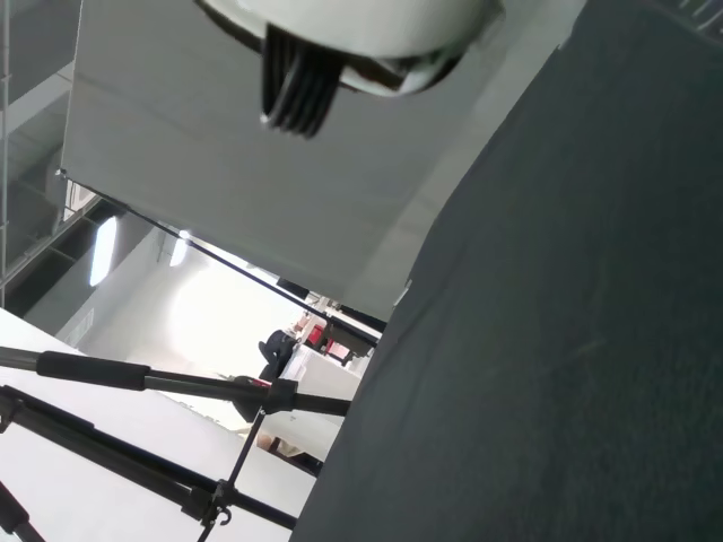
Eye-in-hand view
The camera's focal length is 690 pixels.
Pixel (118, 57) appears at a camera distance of 1.4 metres.
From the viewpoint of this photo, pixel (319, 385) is 2.6 metres away.
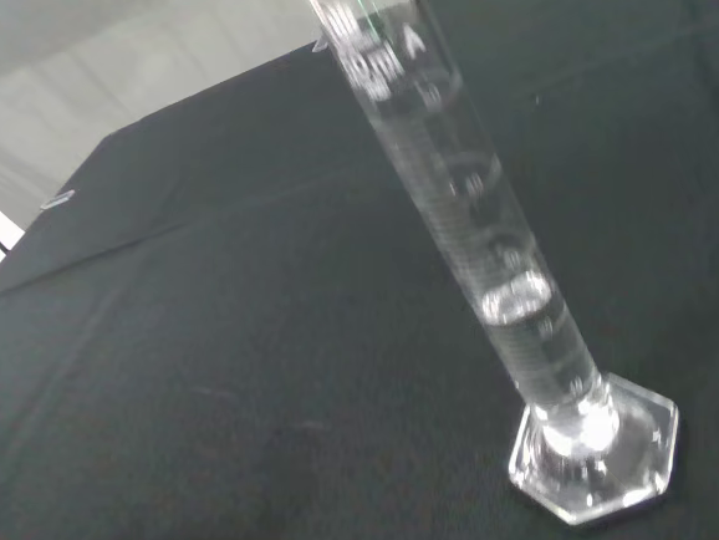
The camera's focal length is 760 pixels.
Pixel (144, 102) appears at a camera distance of 1.7 metres.
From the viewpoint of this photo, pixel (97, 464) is 0.4 metres away.
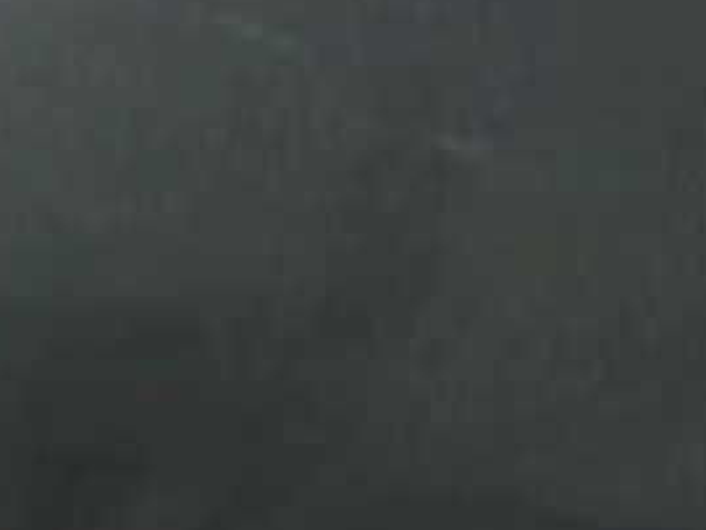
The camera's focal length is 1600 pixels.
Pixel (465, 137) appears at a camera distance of 0.4 metres.
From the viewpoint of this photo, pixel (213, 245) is 0.4 metres away.
